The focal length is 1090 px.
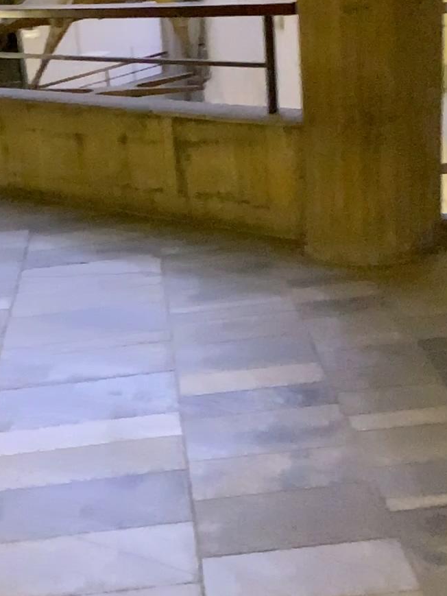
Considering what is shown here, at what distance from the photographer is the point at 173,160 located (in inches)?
195

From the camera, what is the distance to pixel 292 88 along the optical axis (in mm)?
4506

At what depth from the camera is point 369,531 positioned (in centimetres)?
250

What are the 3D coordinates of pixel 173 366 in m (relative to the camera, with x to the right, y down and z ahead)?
(-0.16, 0.22, 3.47)

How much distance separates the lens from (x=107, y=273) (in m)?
4.42

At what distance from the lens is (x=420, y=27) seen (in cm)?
400

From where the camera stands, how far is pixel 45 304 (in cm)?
413

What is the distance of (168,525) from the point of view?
2585 millimetres

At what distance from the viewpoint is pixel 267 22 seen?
4.44 meters

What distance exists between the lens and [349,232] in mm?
4260

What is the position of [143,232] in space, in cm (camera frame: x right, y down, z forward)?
(-36, -29, 492)

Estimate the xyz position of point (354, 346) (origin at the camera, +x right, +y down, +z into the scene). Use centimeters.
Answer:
(41, 15, 352)
